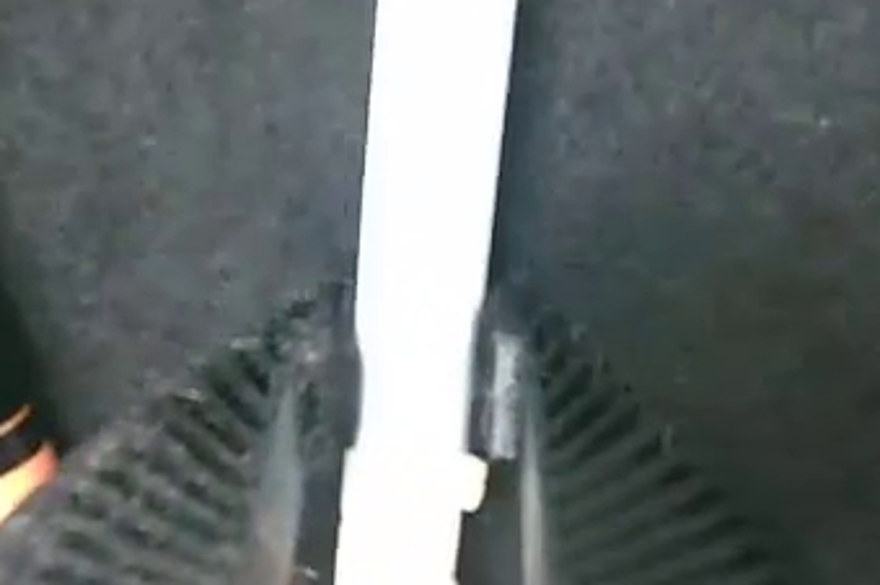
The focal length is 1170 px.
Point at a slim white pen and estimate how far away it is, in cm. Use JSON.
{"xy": [441, 99], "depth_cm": 11.9}
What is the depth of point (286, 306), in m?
0.128
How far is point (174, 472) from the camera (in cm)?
10.2
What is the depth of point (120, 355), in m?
0.133
